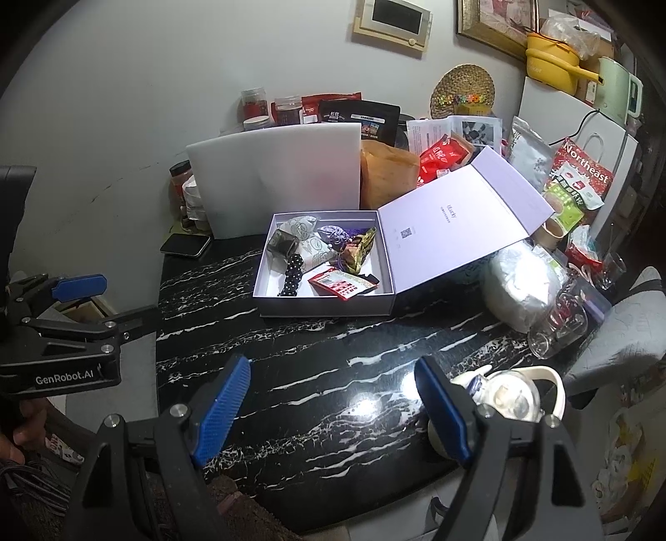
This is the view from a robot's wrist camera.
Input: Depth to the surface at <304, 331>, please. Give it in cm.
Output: Roughly 41.4 cm.
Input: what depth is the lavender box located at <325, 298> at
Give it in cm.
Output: Roughly 38.6 cm.
